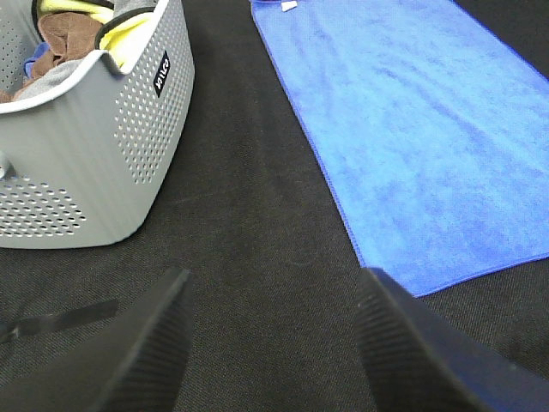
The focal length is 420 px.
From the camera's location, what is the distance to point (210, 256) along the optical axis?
1.389 feet

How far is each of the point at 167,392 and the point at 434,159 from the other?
449mm

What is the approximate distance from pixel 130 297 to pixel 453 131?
16.02 inches

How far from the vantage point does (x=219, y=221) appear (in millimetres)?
450

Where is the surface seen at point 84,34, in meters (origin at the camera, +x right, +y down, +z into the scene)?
(-0.248, -0.200, 0.562)

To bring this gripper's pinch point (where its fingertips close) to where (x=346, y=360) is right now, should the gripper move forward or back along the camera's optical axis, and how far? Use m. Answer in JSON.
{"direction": "forward", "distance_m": 0.228}

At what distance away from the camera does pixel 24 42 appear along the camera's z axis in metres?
0.59

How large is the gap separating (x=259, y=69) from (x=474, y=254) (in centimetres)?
38.8

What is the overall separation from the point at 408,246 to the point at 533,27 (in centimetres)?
46.6

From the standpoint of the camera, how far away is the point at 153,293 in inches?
3.90

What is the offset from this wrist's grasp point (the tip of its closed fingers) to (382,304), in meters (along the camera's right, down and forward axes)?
(0.025, -0.005, -0.022)

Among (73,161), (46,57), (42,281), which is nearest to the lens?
(73,161)

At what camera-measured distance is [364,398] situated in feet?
1.08

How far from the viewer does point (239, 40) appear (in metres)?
0.68

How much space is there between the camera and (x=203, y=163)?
1.669 ft

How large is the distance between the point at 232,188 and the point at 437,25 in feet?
1.45

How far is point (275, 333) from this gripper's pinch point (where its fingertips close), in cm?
26.4

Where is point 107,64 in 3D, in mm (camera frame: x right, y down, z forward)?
(-131, -97, 339)

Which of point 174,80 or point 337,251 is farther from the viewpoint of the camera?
point 174,80

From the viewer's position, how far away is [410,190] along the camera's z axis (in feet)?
1.51

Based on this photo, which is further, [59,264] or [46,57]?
[46,57]

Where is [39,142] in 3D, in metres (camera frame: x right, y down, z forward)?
(-0.172, -0.033, 0.314)

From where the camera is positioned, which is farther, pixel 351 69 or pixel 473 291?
pixel 351 69

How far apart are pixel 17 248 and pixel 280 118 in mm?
333

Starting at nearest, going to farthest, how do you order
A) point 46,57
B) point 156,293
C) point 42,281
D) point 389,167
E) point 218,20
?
point 156,293
point 42,281
point 389,167
point 46,57
point 218,20

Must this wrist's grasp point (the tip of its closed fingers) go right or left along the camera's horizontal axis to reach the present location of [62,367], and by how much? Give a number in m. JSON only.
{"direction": "left", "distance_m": 0.035}

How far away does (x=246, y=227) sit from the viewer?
443 mm
